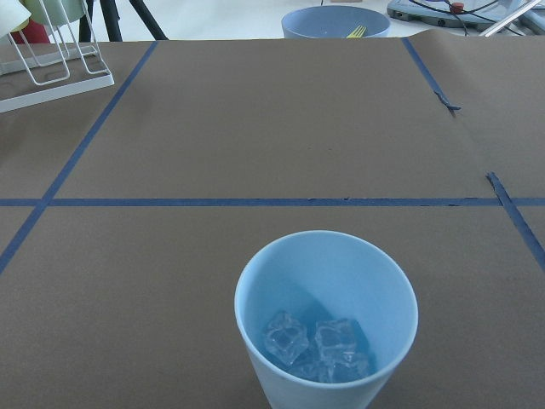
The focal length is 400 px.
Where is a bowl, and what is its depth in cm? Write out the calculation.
Position in the image: (320, 21)
Opposite edges: (282, 21), (389, 21)
Apparent span = 389 - 282 = 107 px
Real span ~ 19.5 cm
Depth = focal length * real span / apparent span = 400 * 19.5 / 107 = 72.9 cm
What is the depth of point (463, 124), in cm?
43.0
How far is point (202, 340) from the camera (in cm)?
24.8
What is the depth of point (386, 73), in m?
0.53
